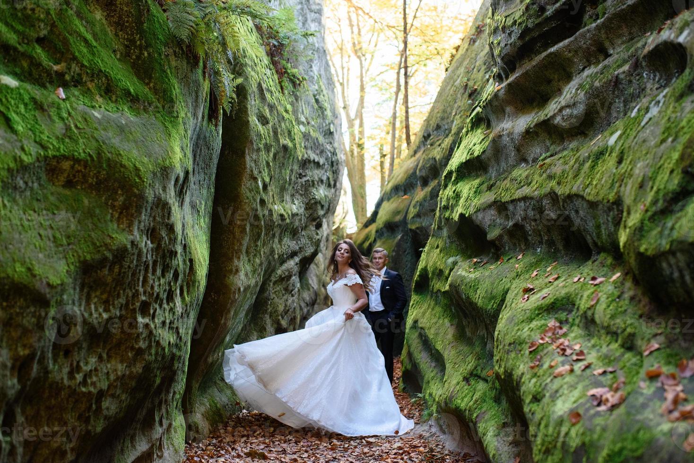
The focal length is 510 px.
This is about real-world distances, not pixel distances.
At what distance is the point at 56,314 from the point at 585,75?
5.02 meters

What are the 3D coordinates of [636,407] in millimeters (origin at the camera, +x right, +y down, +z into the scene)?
(1515, 925, 2689)

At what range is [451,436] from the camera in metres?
6.00

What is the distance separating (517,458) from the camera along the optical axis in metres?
4.14

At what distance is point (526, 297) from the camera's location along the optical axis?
4.52 meters

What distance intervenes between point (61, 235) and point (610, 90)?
4.52 m

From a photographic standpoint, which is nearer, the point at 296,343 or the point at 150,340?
the point at 150,340

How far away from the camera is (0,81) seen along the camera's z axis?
3131mm

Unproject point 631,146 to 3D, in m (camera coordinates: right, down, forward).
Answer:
(2.06, -0.61, 3.71)

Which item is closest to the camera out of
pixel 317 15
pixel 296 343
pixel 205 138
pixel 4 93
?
pixel 4 93

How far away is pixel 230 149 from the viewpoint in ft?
22.7

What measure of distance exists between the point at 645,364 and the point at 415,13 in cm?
1640

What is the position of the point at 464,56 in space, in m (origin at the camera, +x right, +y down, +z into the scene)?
(2.94, -4.36, 12.80)

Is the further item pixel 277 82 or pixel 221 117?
pixel 277 82

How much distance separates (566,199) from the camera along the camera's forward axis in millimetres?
4461

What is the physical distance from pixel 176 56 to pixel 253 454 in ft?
14.2

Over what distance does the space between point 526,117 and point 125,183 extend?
4491 mm

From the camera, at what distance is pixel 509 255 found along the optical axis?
584 cm

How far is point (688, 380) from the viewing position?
257cm

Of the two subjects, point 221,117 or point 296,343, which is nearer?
point 221,117

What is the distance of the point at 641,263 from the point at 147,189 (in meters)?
3.41

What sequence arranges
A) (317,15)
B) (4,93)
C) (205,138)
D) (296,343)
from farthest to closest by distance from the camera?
(317,15) → (296,343) → (205,138) → (4,93)

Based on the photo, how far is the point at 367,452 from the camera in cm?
612
